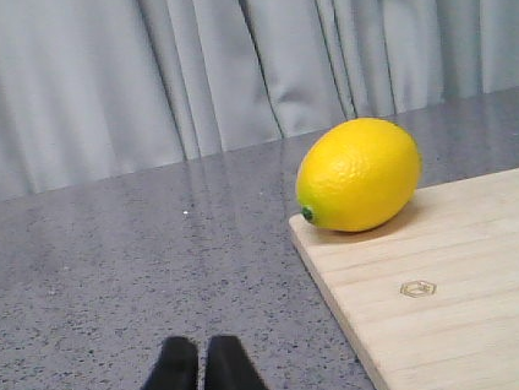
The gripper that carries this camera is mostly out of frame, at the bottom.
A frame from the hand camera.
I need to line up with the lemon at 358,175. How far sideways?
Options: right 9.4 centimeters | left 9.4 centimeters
right 9.4 centimeters
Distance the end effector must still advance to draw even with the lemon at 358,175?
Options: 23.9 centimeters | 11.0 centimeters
23.9 centimeters
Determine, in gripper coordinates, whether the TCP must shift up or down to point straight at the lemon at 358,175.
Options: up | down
down
